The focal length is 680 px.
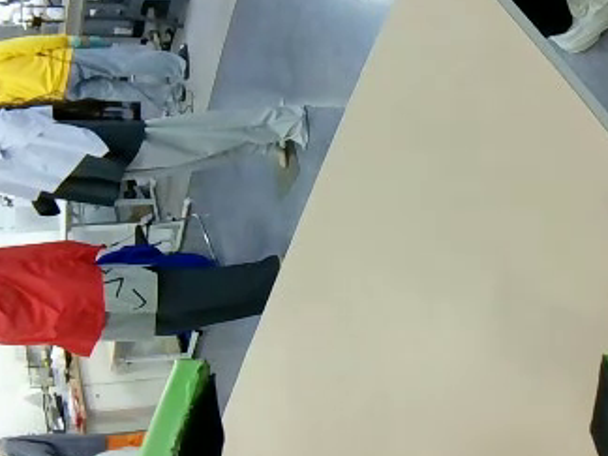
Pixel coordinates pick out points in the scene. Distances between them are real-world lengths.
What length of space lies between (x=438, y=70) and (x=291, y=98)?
2428 mm

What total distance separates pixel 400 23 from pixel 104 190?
2.18 meters

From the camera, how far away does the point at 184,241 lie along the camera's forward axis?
14.704 ft

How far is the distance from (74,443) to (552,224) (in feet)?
13.67

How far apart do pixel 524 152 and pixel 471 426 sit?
200 mm

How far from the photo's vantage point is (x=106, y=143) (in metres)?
2.47

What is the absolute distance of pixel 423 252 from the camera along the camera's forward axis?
0.51 m

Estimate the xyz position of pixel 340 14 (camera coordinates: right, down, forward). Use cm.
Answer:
(11.9, -77.7, 240.3)

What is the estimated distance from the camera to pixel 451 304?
48.0 cm

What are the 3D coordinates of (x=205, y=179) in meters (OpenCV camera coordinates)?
(-0.604, -0.291, 4.125)

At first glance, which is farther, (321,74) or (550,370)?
(321,74)

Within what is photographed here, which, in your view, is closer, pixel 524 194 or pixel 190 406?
pixel 190 406

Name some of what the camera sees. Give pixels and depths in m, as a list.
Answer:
- tabletop [458, 293]: 0.470 m

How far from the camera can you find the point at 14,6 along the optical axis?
15.826ft

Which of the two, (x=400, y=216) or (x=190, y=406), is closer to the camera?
(x=190, y=406)

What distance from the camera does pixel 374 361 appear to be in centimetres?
58.8

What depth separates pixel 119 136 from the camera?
2502 mm

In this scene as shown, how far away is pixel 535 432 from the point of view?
0.40 m
